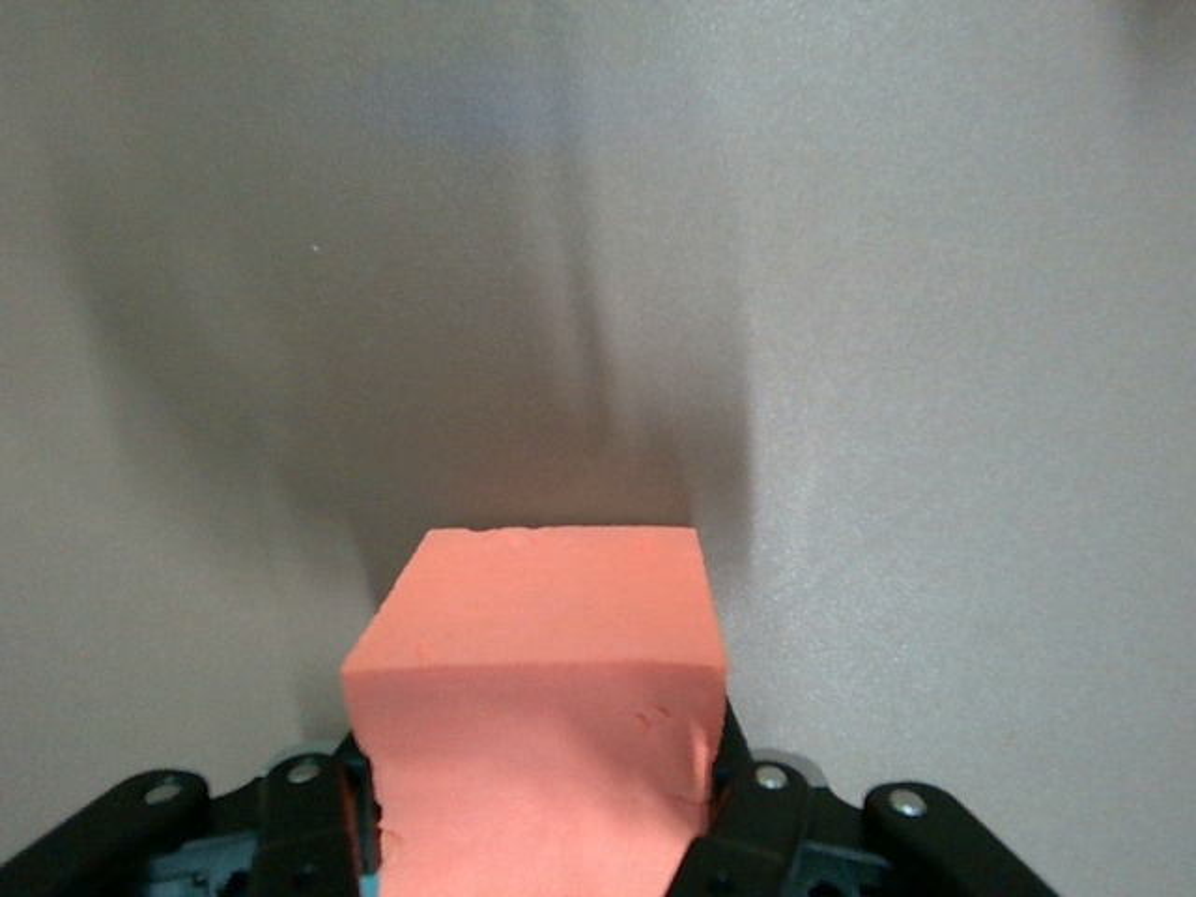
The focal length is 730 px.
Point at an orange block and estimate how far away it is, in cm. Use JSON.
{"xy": [533, 677], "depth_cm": 10.9}
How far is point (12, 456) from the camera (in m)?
0.173
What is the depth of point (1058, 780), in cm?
18.0
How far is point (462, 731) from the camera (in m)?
0.111
